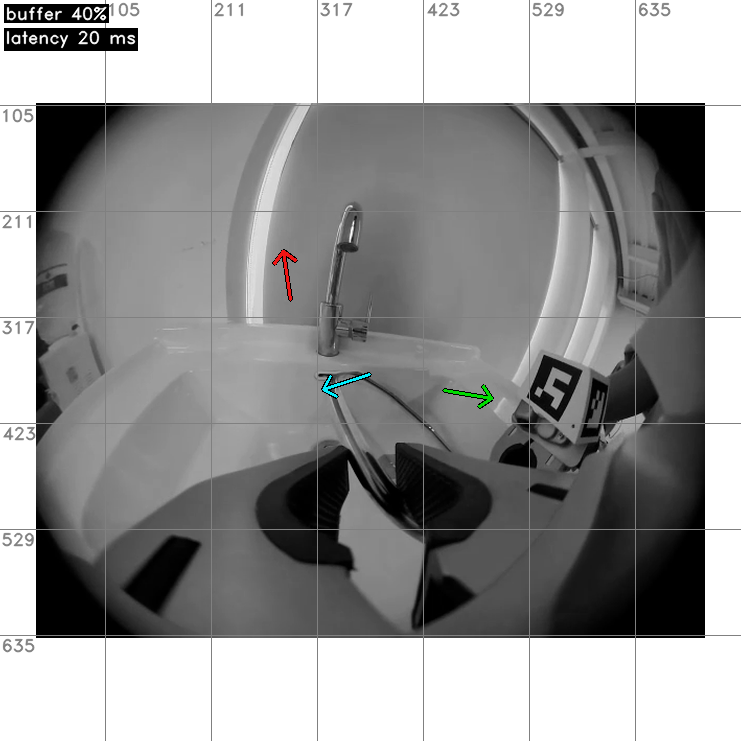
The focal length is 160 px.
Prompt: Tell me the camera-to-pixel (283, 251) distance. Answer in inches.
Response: 14.2

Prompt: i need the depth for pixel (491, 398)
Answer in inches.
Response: 12.2

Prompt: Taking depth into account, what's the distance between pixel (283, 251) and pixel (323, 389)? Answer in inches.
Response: 16.6

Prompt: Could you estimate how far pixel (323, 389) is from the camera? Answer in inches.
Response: 12.1

